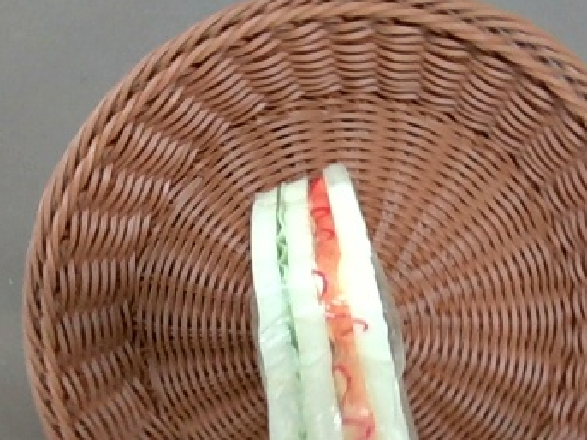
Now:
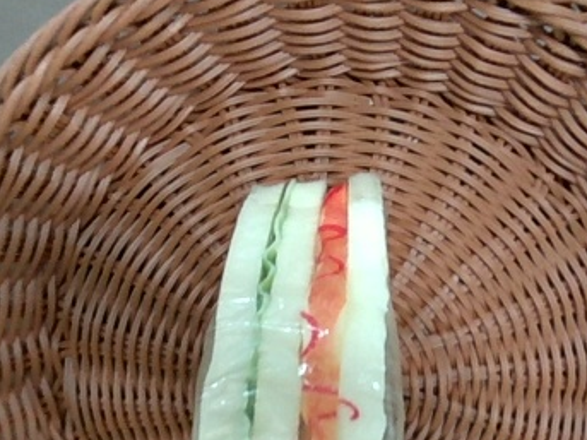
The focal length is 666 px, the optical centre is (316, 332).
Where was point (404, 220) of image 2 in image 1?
[371, 191]
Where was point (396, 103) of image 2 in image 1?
[344, 108]
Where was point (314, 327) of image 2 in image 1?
[323, 278]
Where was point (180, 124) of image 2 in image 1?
[191, 164]
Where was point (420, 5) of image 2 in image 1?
[341, 37]
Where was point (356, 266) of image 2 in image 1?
[342, 229]
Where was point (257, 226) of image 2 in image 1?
[266, 222]
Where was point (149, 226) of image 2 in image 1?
[186, 244]
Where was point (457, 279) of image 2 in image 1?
[421, 224]
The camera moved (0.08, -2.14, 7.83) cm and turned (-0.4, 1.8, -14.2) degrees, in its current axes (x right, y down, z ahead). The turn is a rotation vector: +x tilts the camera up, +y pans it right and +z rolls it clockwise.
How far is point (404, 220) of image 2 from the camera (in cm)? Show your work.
In image 1: (371, 191)
Lens distortion: small
Without the rotation = (371, 191) rotated by (0.4, -1.8, 14.2) degrees = (384, 202)
Disparity in x = 384 - 404 = -20 px
Pixels from centre = 384 - 316 = 68 px
Depth = (focal length * move right - pixels from centre * move ahead) / disparity = (666 * 0.08 - 68 * 7.83) / (-20) = (53.28 - 532.44) / (-20) = -479.16 / (-20) = 24.0 cm
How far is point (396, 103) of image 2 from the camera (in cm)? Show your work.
In image 1: (344, 108)
Lens distortion: small
Without the rotation = (344, 108) rotated by (0.4, -1.8, 14.2) degrees = (378, 114)
Disparity in x = 378 - 396 = -18 px
Pixels from centre = 378 - 316 = 62 px
Depth = (focal length * move right - pixels from centre * move ahead) / disparity = (666 * 0.08 - 62 * 7.83) / (-18) = (53.28 - 485.46) / (-18) = -432.18 / (-18) = 24.0 cm
